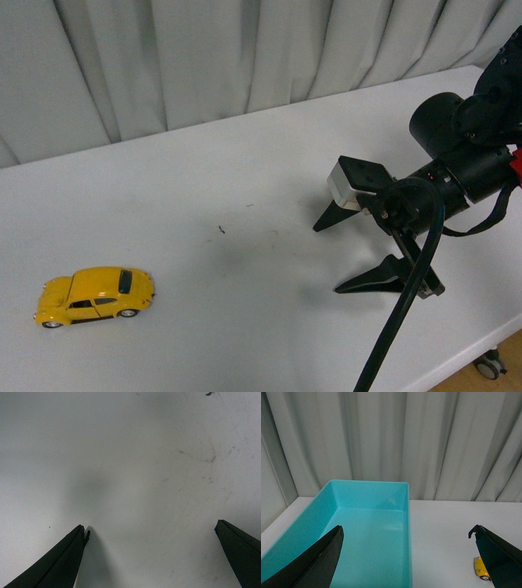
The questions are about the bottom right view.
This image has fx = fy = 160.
What lateral offset separates the turquoise bin at pixel (363, 535) from the gripper's fingertips (m)? Format: JSON Use signs: + is left. -> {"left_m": 0.083}
tcp to the turquoise bin at pixel (363, 535) along the approach axis, how far
I need it in m. Format: JSON -> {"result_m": 0.244}
For the tool to point directly at the turquoise bin at pixel (363, 535), does it move up or down in the camera picture? Format: JSON -> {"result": "down"}
